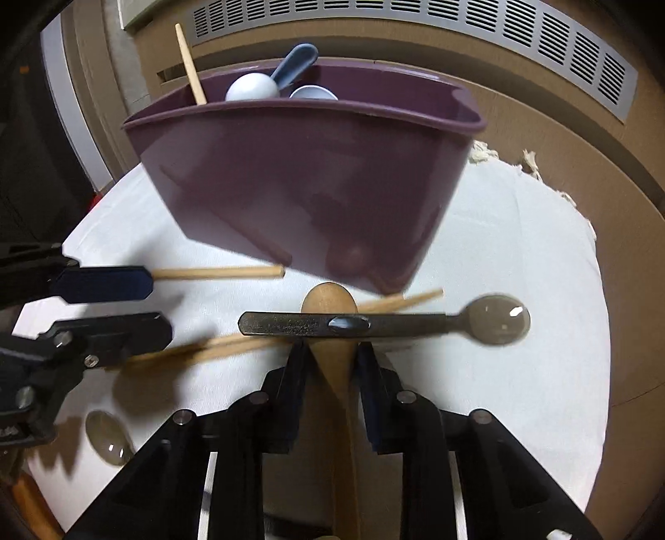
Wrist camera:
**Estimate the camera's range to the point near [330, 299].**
Its depth is about 0.130m.

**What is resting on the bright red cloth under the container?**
The cloth is white, not red, and the container and several utensils are resting on it.

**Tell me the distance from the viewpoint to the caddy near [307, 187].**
Depth: 0.097m.

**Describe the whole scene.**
A purple plastic container holding a few utensils stands on a white cloth. Spoons and wooden sticks lie in front of it, and a gripper's black jaws hold a dark-handled spoon in the foreground. A second black gripper reaches in from the left, and a grey vented strip runs along the surface behind.

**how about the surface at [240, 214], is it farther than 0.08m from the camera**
yes

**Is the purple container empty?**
No, it has utensils in it.

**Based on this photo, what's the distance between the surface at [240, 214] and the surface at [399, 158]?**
~0.089m

